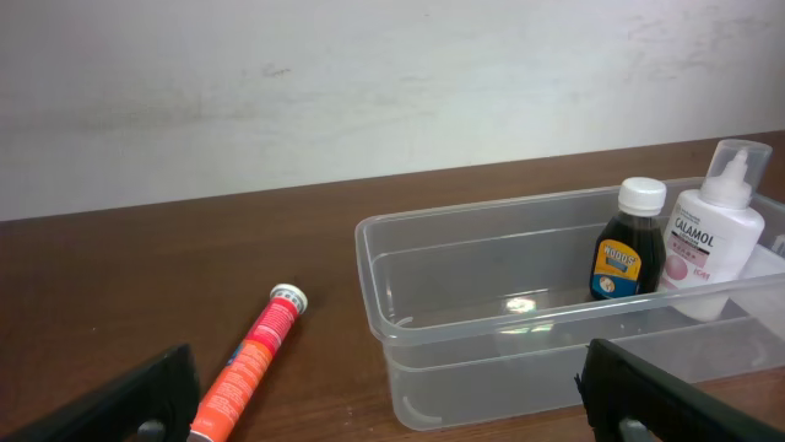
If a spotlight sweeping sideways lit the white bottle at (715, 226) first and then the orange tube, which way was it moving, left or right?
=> Left.
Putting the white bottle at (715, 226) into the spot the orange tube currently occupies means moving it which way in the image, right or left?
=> Left.
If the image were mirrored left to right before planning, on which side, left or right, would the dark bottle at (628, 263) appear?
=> Left.
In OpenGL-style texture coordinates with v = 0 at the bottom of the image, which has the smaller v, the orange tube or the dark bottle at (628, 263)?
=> The orange tube.
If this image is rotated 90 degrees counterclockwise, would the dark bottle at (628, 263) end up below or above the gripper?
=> Above.
